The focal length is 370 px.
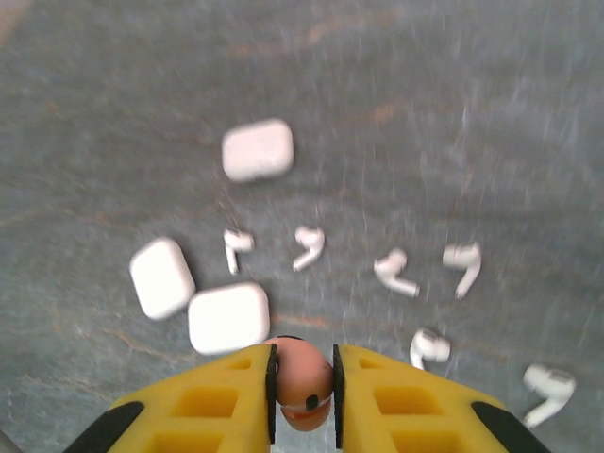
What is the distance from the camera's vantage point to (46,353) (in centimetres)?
31.1

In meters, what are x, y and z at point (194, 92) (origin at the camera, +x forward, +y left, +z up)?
(0.360, 0.109, 0.129)

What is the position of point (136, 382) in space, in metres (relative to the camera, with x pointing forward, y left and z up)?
(0.279, 0.129, -0.121)

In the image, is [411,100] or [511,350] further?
[411,100]

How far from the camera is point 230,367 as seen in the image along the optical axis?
0.08 m

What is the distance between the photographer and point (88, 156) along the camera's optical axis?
1.233 feet

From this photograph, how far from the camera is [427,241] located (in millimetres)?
250

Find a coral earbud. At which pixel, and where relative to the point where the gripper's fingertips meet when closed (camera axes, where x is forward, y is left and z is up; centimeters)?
[304, 376], offset (-1.1, 0.1, 0.1)

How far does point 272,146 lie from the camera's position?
29.0 centimetres

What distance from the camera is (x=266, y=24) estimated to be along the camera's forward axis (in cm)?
36.2

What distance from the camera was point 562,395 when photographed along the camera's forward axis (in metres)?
0.19

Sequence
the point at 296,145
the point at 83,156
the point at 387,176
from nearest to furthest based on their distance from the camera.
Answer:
the point at 387,176 → the point at 296,145 → the point at 83,156

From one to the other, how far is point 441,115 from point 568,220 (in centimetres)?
11.2

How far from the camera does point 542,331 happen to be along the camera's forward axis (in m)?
0.21

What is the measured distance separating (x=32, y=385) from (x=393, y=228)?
0.32 metres

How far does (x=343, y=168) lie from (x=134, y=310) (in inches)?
8.06

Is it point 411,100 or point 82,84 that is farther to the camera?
point 82,84

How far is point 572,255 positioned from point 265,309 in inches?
7.76
